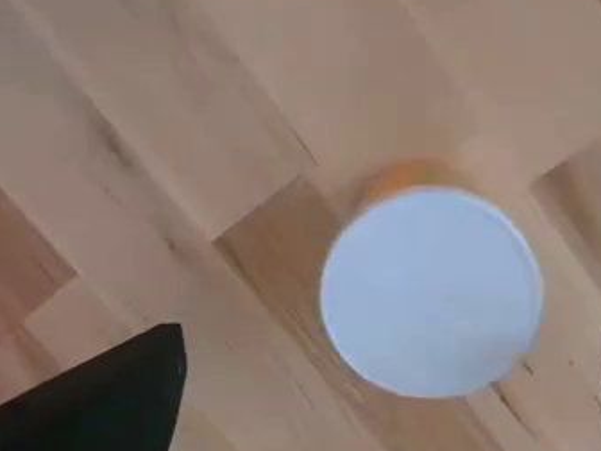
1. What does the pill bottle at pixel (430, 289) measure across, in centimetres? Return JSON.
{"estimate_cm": 4.5}
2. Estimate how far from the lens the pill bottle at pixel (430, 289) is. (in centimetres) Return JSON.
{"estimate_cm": 11.5}
